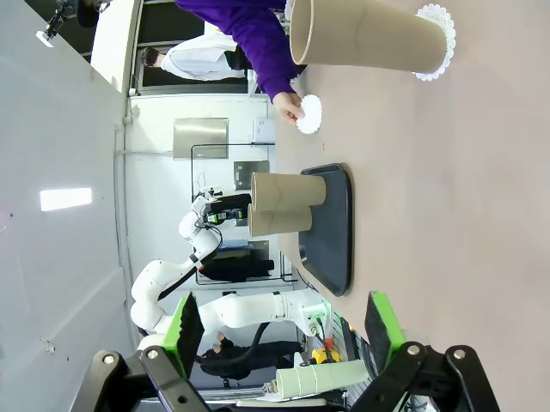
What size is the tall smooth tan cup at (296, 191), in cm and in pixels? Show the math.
True span ≈ 16.0 cm
Edges: (252, 191), (325, 191)
Span in the image = 325 - 252 = 73 px
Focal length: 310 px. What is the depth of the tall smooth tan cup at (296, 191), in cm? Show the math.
Distance from the camera = focal length * true span / span in the image = 310 * 16.0 / 73 = 67.9 cm
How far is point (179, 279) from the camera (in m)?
1.166
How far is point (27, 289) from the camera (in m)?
1.774
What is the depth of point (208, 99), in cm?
433.3
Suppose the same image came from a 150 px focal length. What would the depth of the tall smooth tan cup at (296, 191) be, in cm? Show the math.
Distance from the camera = focal length * true span / span in the image = 150 * 16.0 / 73 = 32.9 cm
